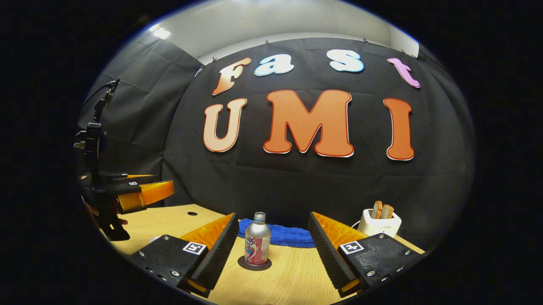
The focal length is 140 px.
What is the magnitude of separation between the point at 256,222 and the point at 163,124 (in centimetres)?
106.4

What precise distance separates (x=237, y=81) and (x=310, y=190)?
2.647 ft

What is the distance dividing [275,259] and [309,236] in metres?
0.180

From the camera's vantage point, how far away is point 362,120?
17.05 inches

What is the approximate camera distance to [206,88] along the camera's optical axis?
0.828 meters

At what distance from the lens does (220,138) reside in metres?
0.667

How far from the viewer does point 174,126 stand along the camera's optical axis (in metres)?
0.856

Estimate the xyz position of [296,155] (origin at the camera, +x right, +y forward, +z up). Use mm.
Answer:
(92, 523, 6)

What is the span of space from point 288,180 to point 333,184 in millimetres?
177

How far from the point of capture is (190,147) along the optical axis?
0.751 meters

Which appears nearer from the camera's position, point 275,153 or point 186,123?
point 275,153

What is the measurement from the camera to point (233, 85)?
0.724 metres

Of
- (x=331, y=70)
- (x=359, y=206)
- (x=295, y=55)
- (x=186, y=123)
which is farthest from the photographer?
(x=186, y=123)

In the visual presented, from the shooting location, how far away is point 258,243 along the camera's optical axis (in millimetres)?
247

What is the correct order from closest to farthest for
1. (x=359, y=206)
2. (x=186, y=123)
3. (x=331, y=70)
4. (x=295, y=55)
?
(x=359, y=206) → (x=331, y=70) → (x=295, y=55) → (x=186, y=123)

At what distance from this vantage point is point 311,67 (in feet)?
1.841

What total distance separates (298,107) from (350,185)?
0.411 m

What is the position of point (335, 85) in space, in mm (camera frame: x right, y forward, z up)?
(287, 494, 368)

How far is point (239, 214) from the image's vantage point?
1.984 feet

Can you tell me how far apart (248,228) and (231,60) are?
1.282 m

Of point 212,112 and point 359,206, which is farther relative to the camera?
point 212,112

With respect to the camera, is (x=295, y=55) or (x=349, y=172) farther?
(x=295, y=55)

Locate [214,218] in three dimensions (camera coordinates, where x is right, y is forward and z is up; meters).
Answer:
(-0.288, 0.569, -0.347)
